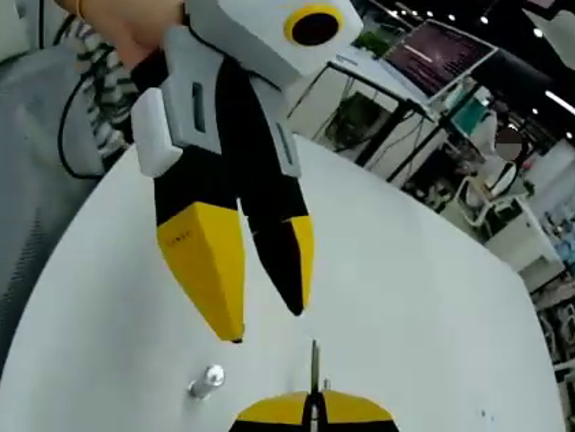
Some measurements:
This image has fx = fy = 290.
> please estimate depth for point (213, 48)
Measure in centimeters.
Roughly 11.7 centimeters from the viewpoint.
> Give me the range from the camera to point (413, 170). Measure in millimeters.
The depth is 2105 millimeters.
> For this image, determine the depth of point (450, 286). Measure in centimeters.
Close to 46.7 centimeters.
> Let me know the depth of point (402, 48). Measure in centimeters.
Around 71.8 centimeters.
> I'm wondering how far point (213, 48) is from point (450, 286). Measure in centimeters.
Close to 52.6 centimeters.
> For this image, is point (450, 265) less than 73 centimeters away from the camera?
Yes.
